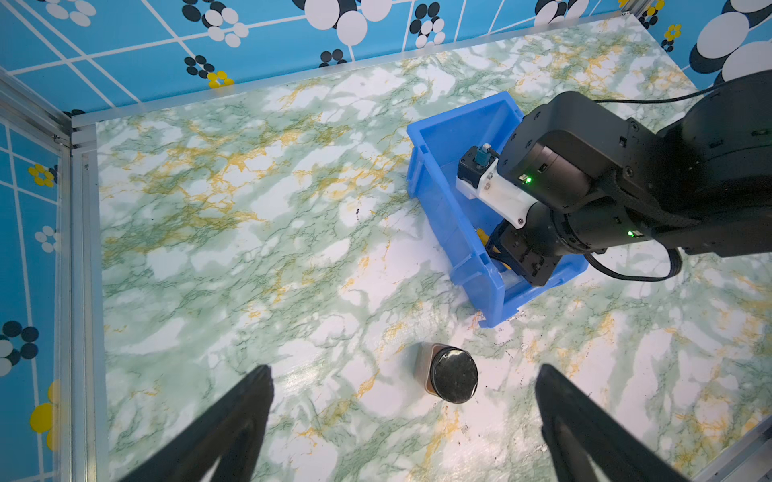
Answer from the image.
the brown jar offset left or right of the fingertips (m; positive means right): 0.049
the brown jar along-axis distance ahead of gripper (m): 0.098
